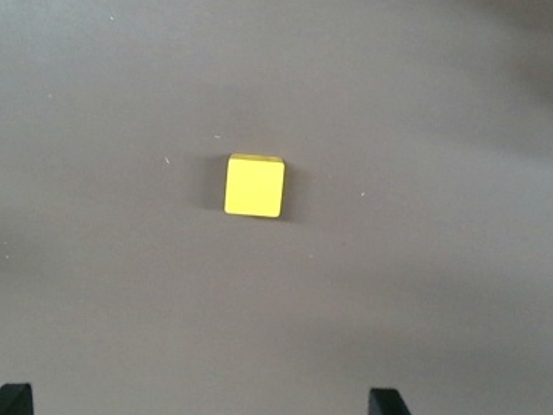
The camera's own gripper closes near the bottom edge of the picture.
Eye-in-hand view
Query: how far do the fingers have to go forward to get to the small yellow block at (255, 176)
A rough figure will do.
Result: 35 centimetres
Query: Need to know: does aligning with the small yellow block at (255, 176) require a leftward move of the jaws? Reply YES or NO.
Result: NO
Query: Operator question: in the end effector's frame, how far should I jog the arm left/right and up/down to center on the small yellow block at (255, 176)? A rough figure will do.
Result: 2 centimetres right / 4 centimetres up
